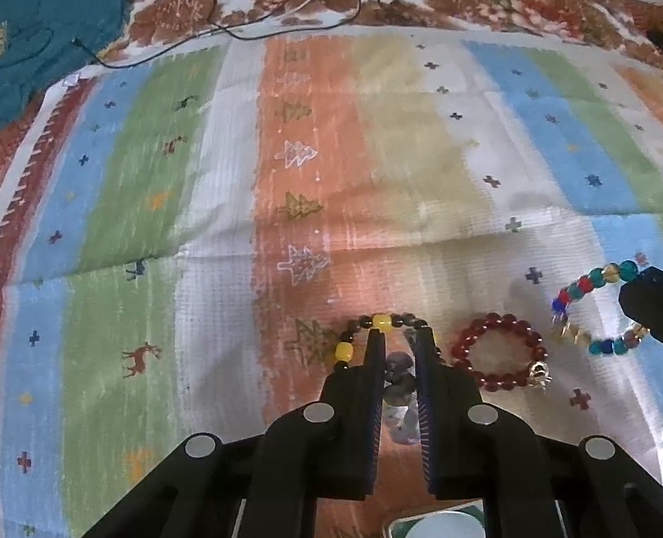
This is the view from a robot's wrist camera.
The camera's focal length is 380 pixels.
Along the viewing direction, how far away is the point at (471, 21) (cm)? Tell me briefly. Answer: The distance from the camera to the point at (471, 21) is 55.9 centimeters.
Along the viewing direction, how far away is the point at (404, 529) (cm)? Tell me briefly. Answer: The distance from the camera to the point at (404, 529) is 19.6 centimeters.
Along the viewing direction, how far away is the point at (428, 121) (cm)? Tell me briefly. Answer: The distance from the camera to the point at (428, 121) is 39.5 centimeters.
